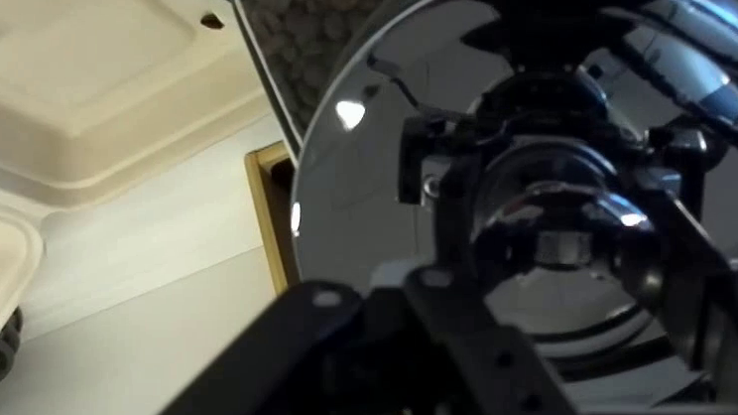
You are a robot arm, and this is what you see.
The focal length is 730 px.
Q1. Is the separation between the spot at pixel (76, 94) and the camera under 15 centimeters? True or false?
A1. false

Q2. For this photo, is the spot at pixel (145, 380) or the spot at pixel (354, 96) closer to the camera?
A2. the spot at pixel (354, 96)

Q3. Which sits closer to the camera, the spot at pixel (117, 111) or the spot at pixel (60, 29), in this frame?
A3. the spot at pixel (60, 29)

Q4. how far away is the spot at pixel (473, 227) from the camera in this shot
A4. 15.5 centimeters

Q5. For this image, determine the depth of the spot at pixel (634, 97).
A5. 17.0 centimeters

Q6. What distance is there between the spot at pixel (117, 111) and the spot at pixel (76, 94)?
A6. 2.0 centimeters

